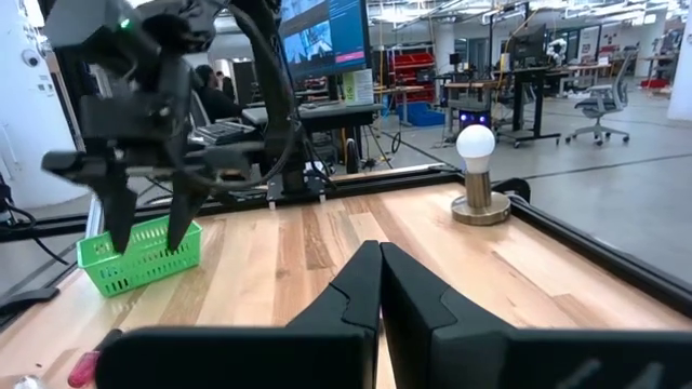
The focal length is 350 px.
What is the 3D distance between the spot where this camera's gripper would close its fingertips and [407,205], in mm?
588

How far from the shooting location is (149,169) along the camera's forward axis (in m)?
0.332

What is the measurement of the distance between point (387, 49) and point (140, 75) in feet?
16.282

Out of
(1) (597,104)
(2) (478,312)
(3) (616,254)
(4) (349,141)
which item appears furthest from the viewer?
(1) (597,104)

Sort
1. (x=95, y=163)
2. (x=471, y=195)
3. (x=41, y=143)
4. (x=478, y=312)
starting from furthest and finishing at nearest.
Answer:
1. (x=41, y=143)
2. (x=471, y=195)
3. (x=95, y=163)
4. (x=478, y=312)

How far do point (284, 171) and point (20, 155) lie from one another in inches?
157.02

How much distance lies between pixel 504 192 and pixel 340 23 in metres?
0.741

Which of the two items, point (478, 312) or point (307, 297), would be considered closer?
point (478, 312)

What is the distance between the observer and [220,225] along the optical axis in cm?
67.8

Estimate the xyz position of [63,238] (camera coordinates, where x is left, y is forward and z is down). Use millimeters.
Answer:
(593, 724, 90)

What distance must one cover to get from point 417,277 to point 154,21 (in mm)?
389

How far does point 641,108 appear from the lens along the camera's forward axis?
4604mm

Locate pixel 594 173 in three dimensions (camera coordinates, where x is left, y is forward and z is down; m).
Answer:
(-2.338, 3.272, -0.206)

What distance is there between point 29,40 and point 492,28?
515.8 centimetres

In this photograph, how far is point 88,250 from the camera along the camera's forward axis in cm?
50.6

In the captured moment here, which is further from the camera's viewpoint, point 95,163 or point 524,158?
point 524,158

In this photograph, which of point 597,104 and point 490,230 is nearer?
point 490,230

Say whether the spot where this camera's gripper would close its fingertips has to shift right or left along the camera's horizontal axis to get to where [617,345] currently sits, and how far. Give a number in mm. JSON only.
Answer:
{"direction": "right", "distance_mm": 16}

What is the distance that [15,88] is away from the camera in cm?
323.8

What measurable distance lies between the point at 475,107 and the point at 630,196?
2.367 meters

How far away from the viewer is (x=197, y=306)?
1.407 feet

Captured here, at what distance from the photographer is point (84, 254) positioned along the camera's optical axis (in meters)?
0.497

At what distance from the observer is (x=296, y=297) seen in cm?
42.7

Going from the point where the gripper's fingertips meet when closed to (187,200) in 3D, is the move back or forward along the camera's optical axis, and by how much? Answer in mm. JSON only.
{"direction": "forward", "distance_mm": 233}

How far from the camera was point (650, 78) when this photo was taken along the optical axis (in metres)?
4.523

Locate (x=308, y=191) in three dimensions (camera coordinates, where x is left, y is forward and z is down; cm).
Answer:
(8.2, 75.9, -0.8)

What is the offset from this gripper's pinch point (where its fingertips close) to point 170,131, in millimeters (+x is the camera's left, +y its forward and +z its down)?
(175, 215, -78)
